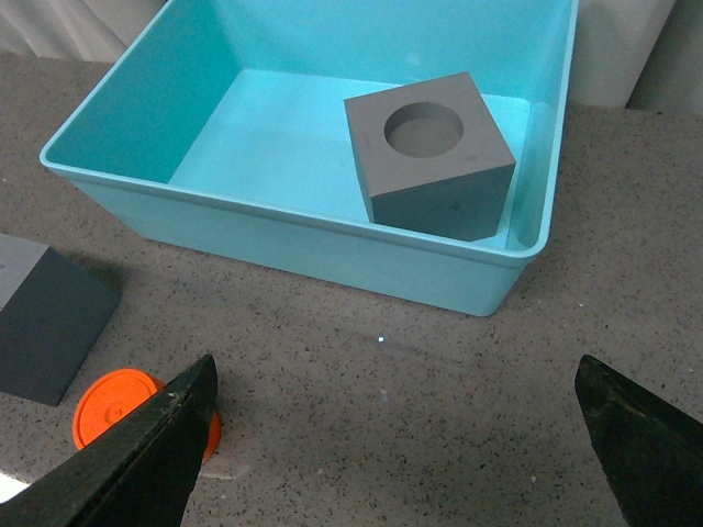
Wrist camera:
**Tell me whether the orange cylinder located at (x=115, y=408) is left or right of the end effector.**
left

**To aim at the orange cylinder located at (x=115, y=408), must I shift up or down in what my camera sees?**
down

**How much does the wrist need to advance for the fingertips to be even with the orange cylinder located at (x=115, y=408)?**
about 7.8 centimetres

